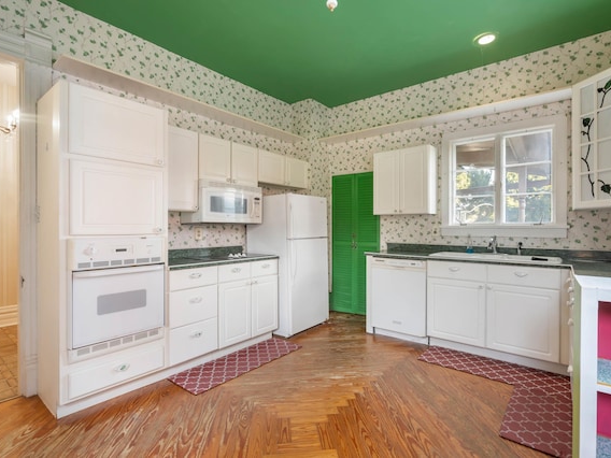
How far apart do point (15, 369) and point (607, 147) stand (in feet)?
17.6

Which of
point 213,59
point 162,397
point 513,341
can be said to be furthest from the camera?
point 213,59

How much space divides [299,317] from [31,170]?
2.87m

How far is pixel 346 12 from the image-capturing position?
2751 mm

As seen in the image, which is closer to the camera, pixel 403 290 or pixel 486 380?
pixel 486 380

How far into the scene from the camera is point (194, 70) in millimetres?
3648

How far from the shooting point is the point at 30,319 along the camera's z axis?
249 centimetres

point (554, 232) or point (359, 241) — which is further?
point (359, 241)

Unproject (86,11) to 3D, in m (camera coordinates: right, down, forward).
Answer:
(-1.85, -1.84, 2.77)

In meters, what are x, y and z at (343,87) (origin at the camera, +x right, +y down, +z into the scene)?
(0.50, -1.84, 4.21)

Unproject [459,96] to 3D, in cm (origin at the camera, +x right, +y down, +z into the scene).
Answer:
(183, -157, 380)

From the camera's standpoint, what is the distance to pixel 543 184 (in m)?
3.37

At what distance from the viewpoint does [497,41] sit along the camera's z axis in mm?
3155

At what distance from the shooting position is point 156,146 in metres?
2.65

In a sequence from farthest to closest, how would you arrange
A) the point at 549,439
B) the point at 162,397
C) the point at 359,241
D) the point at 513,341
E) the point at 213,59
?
the point at 359,241
the point at 213,59
the point at 513,341
the point at 162,397
the point at 549,439

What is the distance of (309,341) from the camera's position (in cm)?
364

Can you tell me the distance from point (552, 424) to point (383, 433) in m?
1.10

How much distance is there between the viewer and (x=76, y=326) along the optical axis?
2203mm

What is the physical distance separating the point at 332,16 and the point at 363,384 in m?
3.12

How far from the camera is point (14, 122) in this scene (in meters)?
3.85

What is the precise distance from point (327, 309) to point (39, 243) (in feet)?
10.2

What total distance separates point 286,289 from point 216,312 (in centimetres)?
92

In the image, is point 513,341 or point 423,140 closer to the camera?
point 513,341
